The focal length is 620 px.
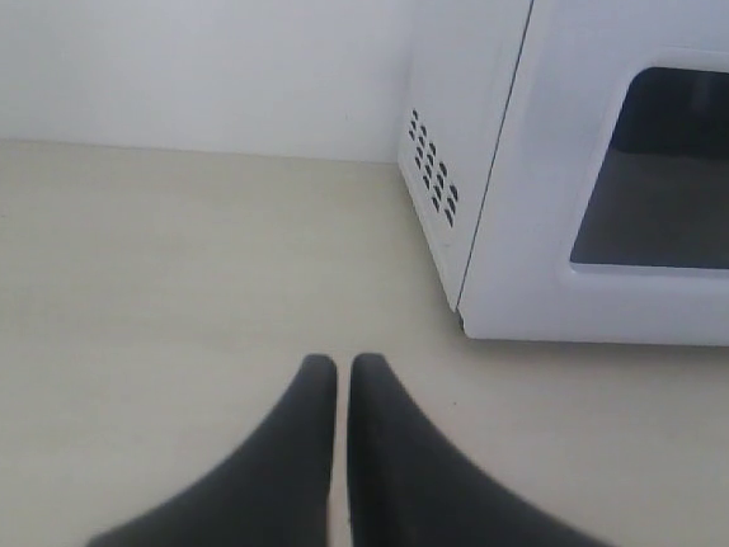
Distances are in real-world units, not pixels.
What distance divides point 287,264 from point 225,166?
0.187 m

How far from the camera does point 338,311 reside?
45.1cm

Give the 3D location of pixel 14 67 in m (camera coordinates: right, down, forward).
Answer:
(-0.325, -0.191, 0.574)

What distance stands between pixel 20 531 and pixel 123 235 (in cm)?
26.6

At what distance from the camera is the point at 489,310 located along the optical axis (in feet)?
1.301

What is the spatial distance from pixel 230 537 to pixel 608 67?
0.318 meters

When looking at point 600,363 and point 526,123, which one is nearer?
point 526,123

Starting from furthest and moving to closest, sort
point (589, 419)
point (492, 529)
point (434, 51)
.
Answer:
1. point (434, 51)
2. point (589, 419)
3. point (492, 529)

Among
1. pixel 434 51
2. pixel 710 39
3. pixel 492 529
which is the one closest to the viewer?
pixel 492 529

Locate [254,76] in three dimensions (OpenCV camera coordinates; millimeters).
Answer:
(-106, -191, 599)

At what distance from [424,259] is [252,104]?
0.245 metres

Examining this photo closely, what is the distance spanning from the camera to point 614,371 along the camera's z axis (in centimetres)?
42.6

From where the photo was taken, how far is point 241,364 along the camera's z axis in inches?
15.60

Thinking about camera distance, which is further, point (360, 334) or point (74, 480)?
point (360, 334)

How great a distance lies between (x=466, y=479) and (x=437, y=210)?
1.349ft

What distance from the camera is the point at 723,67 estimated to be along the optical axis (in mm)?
321

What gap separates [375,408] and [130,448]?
28.4 cm

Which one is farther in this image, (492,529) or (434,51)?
(434,51)

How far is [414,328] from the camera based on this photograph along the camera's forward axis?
444mm

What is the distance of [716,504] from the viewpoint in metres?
0.344

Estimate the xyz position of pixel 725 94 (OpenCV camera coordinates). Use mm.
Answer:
(189, -94, 333)

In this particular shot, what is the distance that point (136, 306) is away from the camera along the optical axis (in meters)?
0.435

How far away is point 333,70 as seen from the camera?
60.2 centimetres
